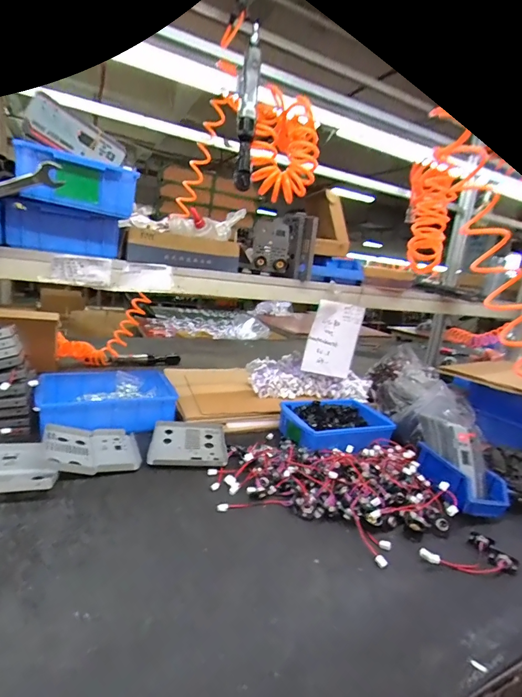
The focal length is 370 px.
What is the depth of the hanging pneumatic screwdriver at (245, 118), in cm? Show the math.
Edge pixels: (254, 23), (239, 191)
True span across the view ≈ 33.9 cm
Span in the image = √((254 − 239)² + (191 − 23)²) = 169 px
Depth = focal length × true span ÷ span in the image = 370 × 33.9 ÷ 169 = 74.2 cm
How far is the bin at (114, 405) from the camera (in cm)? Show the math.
Edge pixels: (33, 402), (178, 398)
True span across the view ≈ 34.7 cm
Span in the image = √((178 − 33)² + (402 − 398)²) = 145 px
Depth = focal length × true span ÷ span in the image = 370 × 34.7 ÷ 145 = 88.5 cm
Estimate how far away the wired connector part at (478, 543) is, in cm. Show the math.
Edge pixels: (421, 559), (516, 559)
True span across the view ≈ 14.3 cm
Span in the image = 516 − 421 = 95 px
Depth = focal length × true span ÷ span in the image = 370 × 14.3 ÷ 95 = 55.7 cm
